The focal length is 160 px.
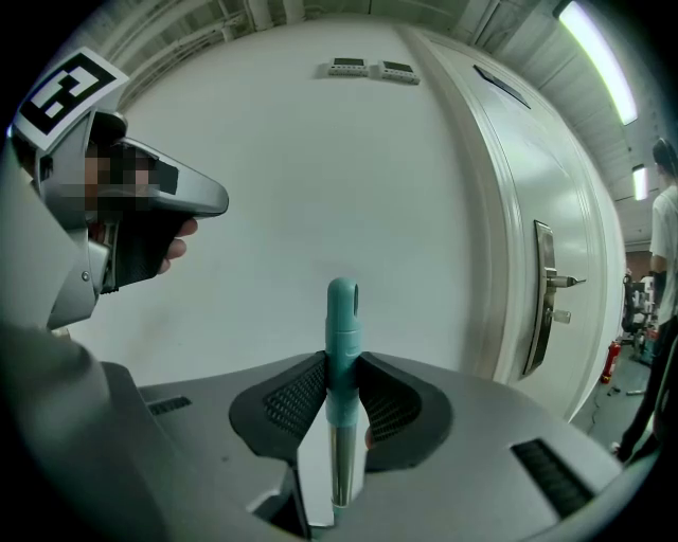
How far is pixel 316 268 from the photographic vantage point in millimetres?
196

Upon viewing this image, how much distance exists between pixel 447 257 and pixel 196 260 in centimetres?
36.9

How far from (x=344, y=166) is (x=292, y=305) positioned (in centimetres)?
20.0

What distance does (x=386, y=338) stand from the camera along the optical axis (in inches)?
7.63

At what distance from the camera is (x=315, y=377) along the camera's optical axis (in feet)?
0.276

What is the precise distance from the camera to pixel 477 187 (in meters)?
0.202

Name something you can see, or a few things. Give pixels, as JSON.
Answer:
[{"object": "shiny metal shaft", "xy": [339, 455]}]

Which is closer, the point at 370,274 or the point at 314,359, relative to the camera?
the point at 314,359

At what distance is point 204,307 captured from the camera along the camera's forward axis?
19.3 cm

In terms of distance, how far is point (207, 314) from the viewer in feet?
0.631

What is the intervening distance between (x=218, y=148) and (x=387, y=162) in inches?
11.44

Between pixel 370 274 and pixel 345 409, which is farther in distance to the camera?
pixel 370 274

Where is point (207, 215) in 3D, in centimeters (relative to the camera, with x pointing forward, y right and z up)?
(10.5, -11.2, 4.7)

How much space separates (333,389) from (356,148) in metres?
0.284

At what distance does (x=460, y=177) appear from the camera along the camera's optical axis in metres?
0.202

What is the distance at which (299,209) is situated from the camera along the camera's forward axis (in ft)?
0.646

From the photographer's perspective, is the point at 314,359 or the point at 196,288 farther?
the point at 196,288

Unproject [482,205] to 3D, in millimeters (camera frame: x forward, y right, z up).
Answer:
(200, 228, 108)
